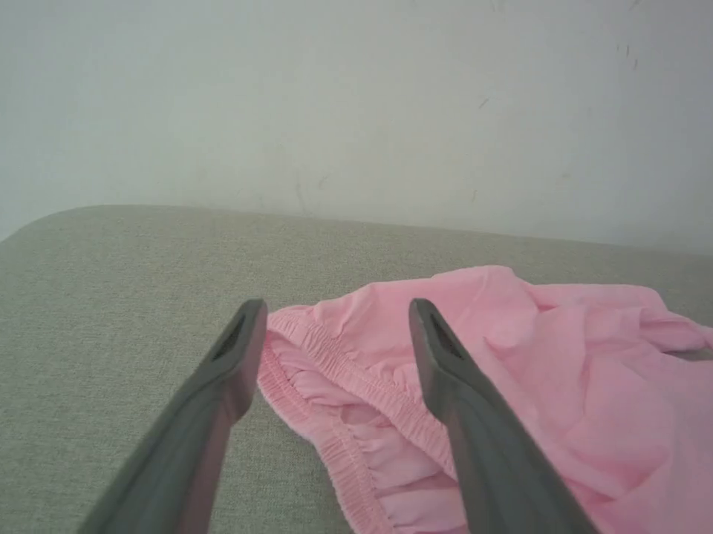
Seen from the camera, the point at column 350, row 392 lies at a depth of 21 centimeters.
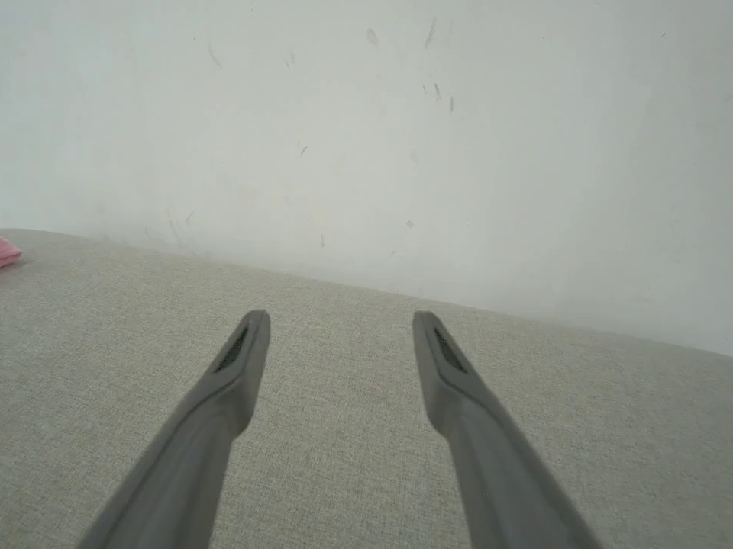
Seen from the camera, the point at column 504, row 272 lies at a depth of 52 centimeters.
